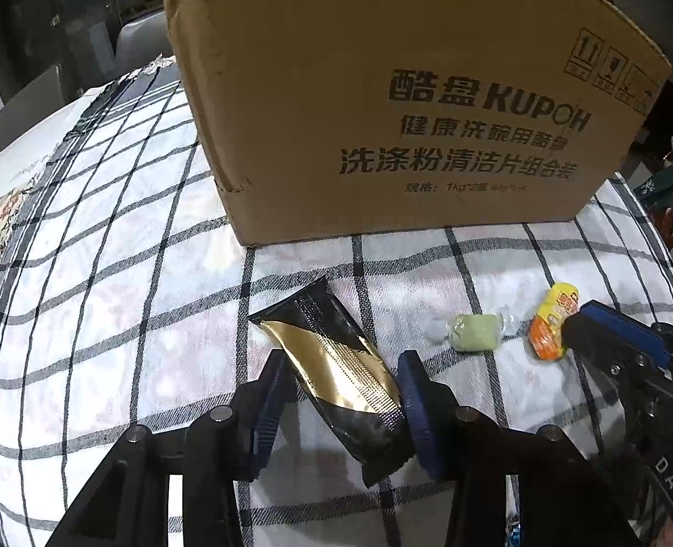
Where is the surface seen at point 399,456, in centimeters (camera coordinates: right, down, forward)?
(2.4, 7.0, 9.8)

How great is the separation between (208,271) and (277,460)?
0.101 m

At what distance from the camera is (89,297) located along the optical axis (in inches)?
5.58

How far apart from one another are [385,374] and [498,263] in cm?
9.8

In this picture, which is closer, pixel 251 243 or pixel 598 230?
pixel 251 243

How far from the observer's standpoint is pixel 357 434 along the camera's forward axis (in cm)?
10.3

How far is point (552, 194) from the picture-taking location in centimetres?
14.4

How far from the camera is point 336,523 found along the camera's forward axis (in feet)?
0.300

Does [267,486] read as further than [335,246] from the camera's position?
No

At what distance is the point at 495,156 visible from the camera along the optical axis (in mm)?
116

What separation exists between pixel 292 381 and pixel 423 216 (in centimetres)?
10.5

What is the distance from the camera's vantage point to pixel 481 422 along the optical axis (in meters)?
0.071

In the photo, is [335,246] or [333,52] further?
[335,246]

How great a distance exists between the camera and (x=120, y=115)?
0.271 metres

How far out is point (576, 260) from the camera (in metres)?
0.159

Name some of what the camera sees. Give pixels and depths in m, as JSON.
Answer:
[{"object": "black-and-gold foil packet", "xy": [342, 366], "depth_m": 0.115}]

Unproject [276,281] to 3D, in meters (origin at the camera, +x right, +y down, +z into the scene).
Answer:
(-0.030, 0.004, 0.149)

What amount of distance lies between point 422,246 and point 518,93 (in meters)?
0.097
